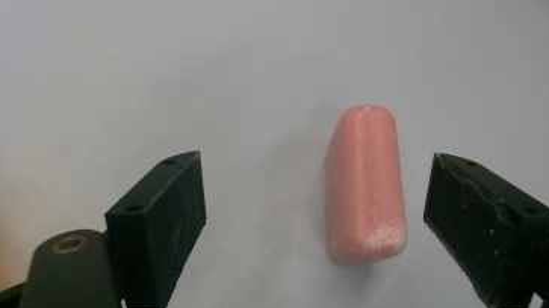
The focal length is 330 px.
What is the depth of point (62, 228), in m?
0.187
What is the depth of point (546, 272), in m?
0.072
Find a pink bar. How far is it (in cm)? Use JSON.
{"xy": [366, 215], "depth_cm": 14.9}
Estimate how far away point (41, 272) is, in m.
0.062
